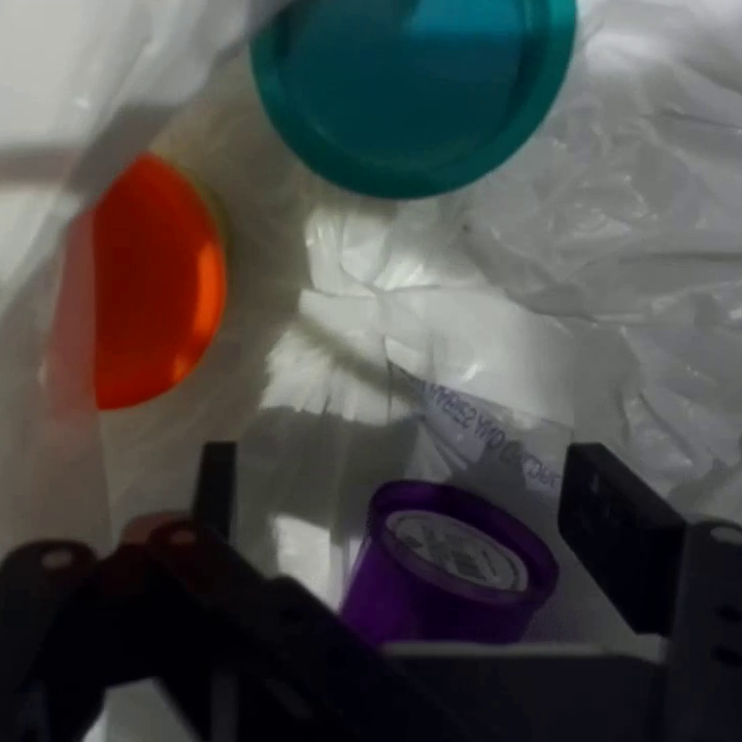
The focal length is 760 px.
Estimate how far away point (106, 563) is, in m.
0.119
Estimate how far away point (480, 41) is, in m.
0.122
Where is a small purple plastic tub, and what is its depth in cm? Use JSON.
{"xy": [400, 608], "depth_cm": 17.5}
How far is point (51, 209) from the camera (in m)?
0.104
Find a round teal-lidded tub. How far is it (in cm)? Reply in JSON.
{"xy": [415, 94], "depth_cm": 12.5}
